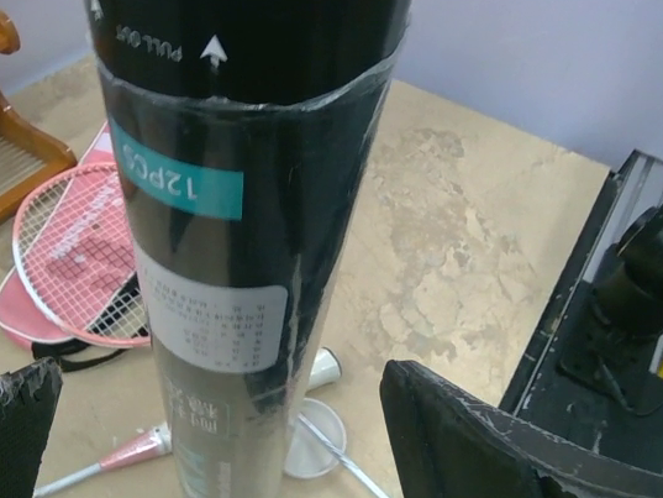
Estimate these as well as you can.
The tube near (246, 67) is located 8.6 centimetres from the end effector's fingertips.
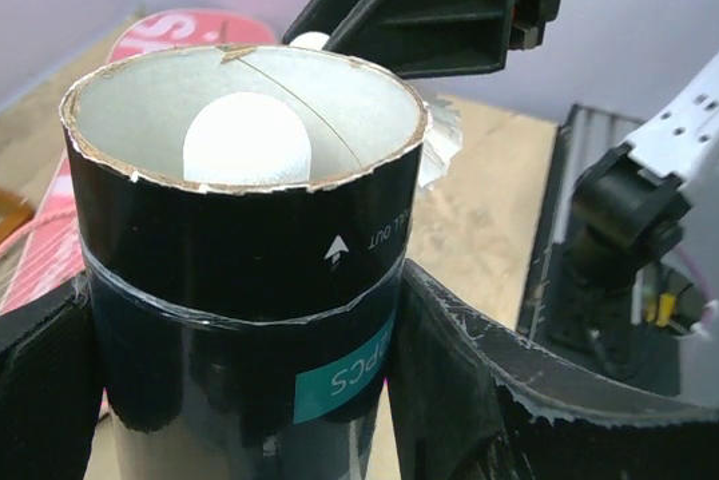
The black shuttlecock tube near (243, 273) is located 6.1 centimetres from the end effector's fingertips.
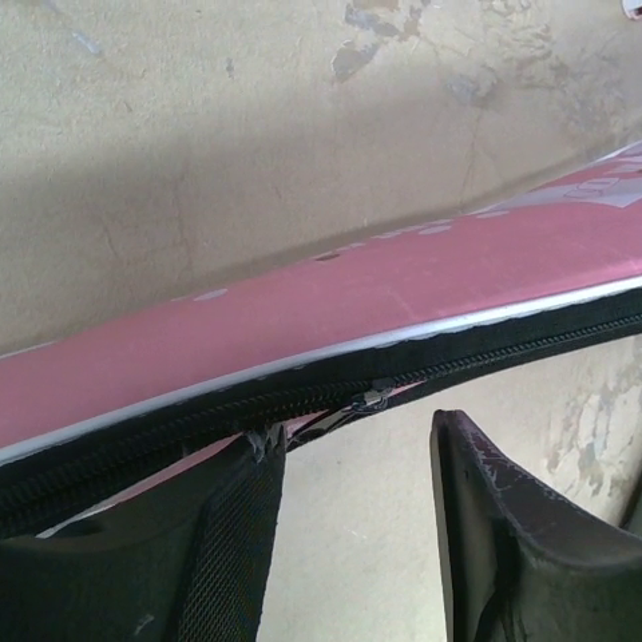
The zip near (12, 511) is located 7.9 centimetres from the end effector's fingertips.
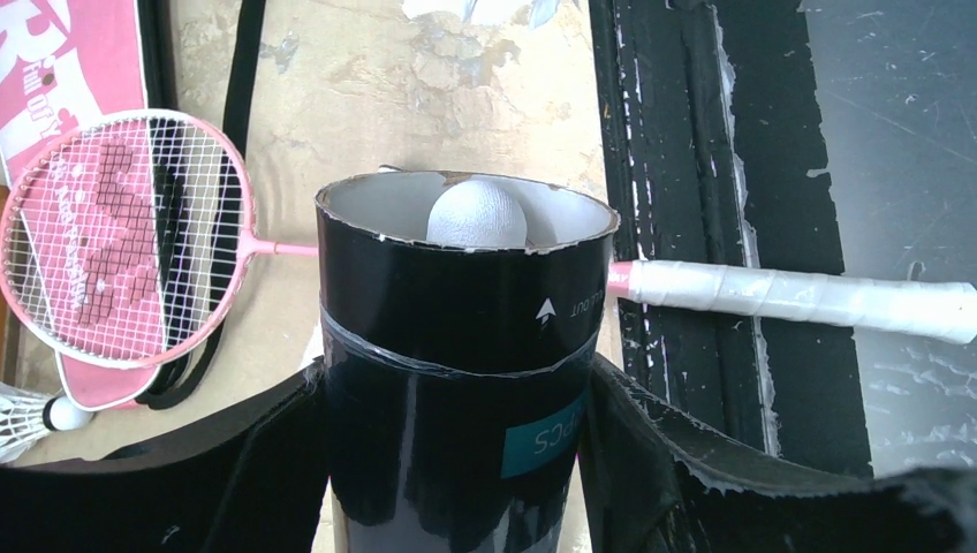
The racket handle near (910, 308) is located 23.3 centimetres from the end effector's fingertips.
